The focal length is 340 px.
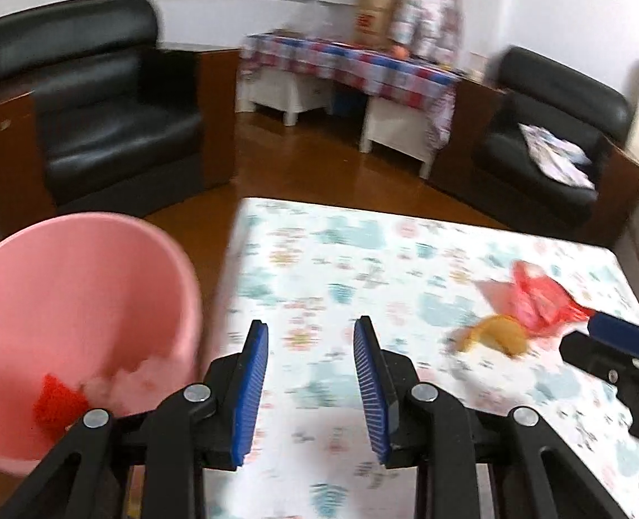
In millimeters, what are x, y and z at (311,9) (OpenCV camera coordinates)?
(-38, -1408, 1574)

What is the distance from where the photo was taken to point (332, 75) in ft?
5.155

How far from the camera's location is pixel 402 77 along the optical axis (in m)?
1.370

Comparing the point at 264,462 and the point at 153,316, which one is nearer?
the point at 264,462

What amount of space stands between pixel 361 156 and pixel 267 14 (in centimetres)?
112.7

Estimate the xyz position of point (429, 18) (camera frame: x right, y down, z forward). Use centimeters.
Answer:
(57.1, -120.8, 136.4)

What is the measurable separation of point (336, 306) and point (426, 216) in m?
1.177

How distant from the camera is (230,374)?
0.095 m

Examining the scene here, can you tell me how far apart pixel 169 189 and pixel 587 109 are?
197.1 centimetres

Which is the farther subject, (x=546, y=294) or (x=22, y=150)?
(x=22, y=150)

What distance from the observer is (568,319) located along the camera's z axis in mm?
254

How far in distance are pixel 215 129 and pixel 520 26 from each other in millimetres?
1766

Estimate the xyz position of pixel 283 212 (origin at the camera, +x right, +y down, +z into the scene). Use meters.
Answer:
(-0.035, -0.046, 0.338)

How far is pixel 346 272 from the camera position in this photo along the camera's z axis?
11.84 inches

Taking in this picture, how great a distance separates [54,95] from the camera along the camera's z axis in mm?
858

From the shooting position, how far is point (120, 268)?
10.67 inches

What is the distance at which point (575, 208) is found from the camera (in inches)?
41.60

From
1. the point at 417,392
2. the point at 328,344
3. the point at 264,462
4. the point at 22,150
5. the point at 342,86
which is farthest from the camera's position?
the point at 342,86

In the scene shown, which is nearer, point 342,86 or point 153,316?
point 153,316

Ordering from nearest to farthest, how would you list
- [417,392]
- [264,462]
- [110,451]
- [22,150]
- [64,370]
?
[110,451], [417,392], [264,462], [64,370], [22,150]

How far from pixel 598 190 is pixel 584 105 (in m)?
0.622

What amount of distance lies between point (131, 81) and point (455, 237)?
1357 mm

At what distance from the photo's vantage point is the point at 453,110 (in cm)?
127.2
